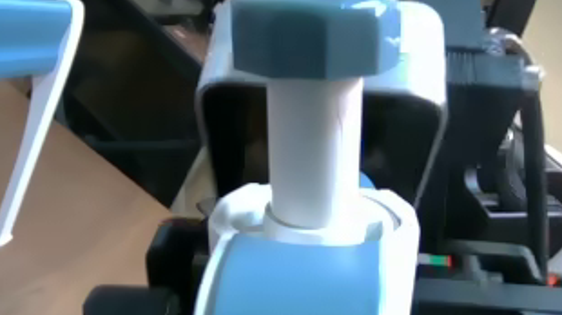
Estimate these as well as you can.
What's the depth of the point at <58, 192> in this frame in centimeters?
84.1 cm
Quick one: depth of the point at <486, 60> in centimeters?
10.9 cm
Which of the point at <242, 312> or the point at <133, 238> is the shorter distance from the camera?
The point at <242, 312>
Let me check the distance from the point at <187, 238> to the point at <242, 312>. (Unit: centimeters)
9.2 cm
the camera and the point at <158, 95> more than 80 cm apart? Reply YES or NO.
YES
